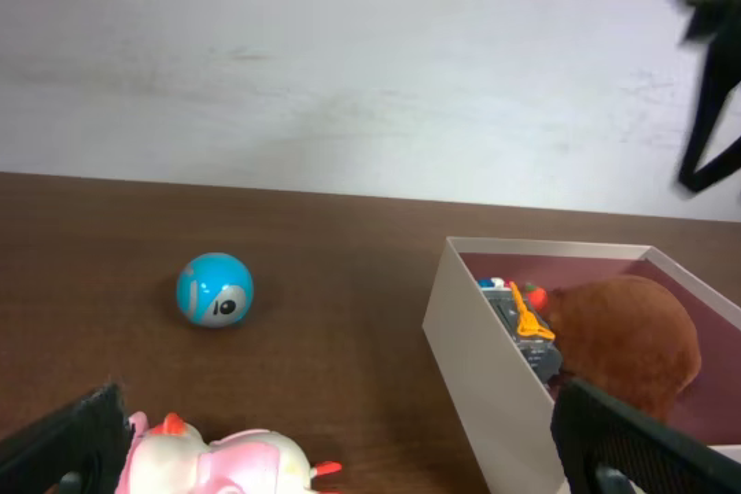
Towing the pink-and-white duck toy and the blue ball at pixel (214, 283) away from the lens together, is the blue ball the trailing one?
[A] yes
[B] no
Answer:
B
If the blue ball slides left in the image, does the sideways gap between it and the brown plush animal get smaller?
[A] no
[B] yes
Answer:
A
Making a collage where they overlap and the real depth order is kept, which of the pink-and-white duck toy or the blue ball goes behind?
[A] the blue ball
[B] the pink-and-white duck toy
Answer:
A
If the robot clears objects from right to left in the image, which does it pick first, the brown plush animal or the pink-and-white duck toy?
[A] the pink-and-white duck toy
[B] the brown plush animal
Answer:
B
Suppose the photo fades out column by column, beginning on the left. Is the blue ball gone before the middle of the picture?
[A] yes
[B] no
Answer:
A
